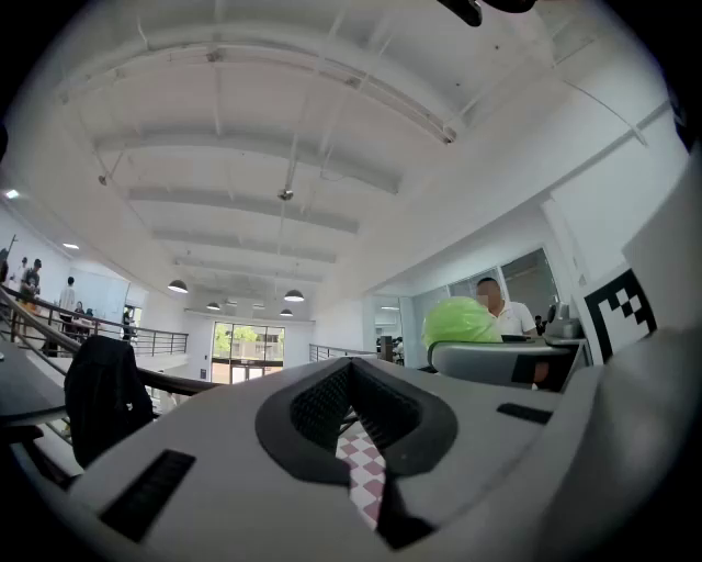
[request] How much distance separates the camera from the spot at (265, 317)? Use a full sentence.
[reply] The spot at (265, 317) lies at roughly 6.1 m from the camera.
[request] What is the distance between the camera and the spot at (224, 251)? Use a full sentence.
[reply] The distance between the lens and the spot at (224, 251) is 3.9 m.
[request] Say which is nearer to the lens: the spot at (261, 347) or the spot at (377, 201). Use a full sentence.
[reply] Weighing the spot at (261, 347) against the spot at (377, 201) for camera distance, the nearer is the spot at (377, 201).
[request] Hey, which is nearer the camera, the spot at (249, 218) or the spot at (416, 327)? Use a full sentence.
[reply] From the camera's viewpoint, the closer of the spot at (249, 218) and the spot at (416, 327) is the spot at (249, 218).
[request] What depth would a depth sensor at the camera report for the spot at (233, 190)? Use a full sentence.
[reply] Seen from the camera, the spot at (233, 190) lies at a depth of 2.5 m.
